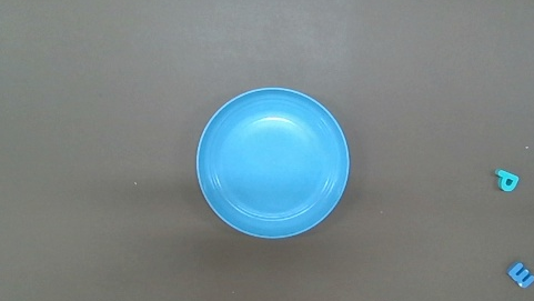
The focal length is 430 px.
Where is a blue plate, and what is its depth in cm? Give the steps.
Pixel: (271, 154)
Edge pixels: (219, 109), (325, 215)
Apparent size = √((325 − 219)² + (215 − 109)²) = 150 px
Actual size ≈ 19.7 cm
Distance from the camera = focal length × actual size / apparent size = 430 × 19.7 / 150 = 56.5 cm
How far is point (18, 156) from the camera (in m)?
0.572
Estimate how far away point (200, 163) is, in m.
0.555
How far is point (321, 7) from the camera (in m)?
0.559
